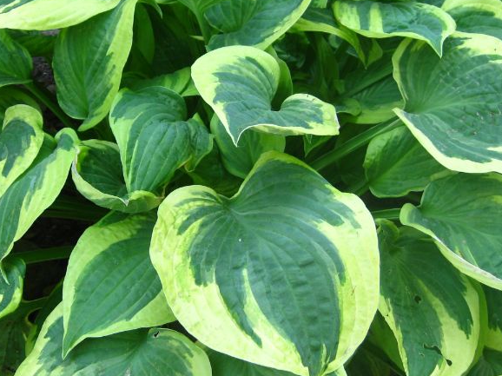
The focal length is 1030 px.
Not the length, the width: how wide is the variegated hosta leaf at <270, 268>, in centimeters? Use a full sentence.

From the image, the width of the variegated hosta leaf at <270, 268> is estimated at 17.6 centimeters.

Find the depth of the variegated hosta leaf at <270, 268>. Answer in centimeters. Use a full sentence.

From the lens, the variegated hosta leaf at <270, 268> is about 77.8 centimeters away.

